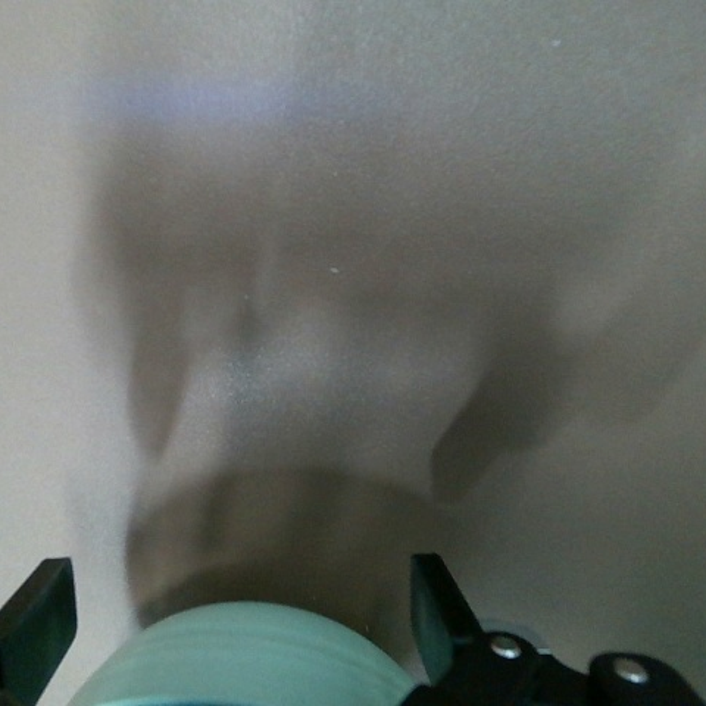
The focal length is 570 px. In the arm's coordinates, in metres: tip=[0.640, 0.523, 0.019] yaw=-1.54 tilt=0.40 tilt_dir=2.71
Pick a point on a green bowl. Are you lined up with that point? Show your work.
Green bowl: pixel (222, 653)
Where the gripper would land: (259, 516)
Gap right in the picture ~ -0.001 m
Gap up in the picture ~ -0.009 m
Picture right, in the arm's axes = (cos(yaw), sin(yaw)) = (cos(-1.54), sin(-1.54)) = (0.031, -1.000)
Picture up, in the arm's axes = (-sin(yaw), cos(yaw)) = (1.000, 0.031)
Move = gap right * picture right + gap up * picture up = -0.001 * (0.031, -1.000) + (-0.009) * (1.000, 0.031) = (-0.009, 0.001) m
Target = tip + move = (0.640, 0.523) + (-0.009, 0.001) = (0.631, 0.524) m
Distance to move = sqrt((-0.009)**2 + 0.001**2) = 0.009 m
Lined up (within 0.02 m)? 0.009 < 0.02, so yes
